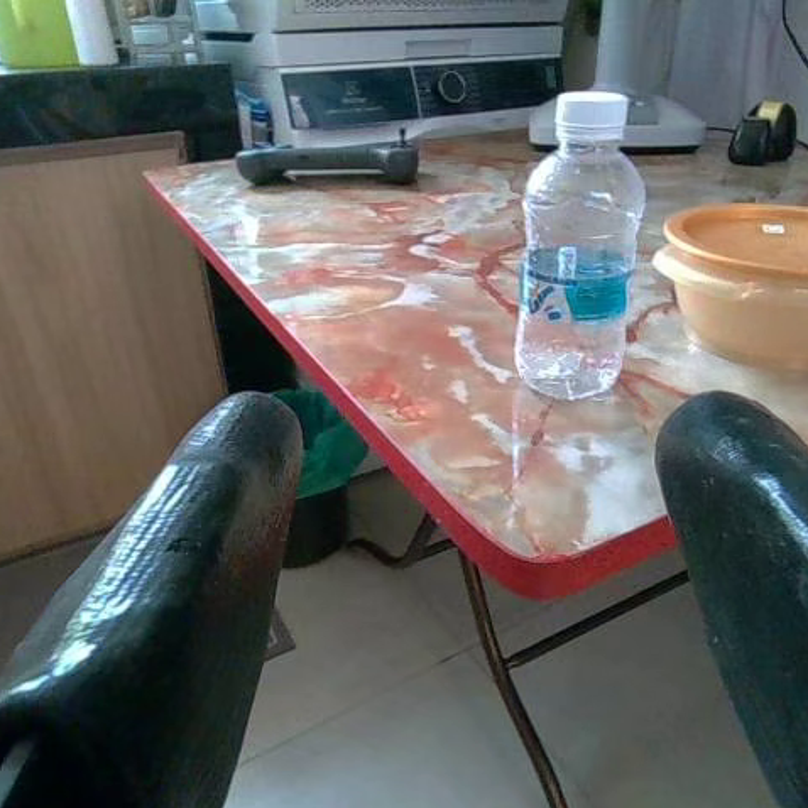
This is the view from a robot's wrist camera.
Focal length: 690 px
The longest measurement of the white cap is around 1 in.
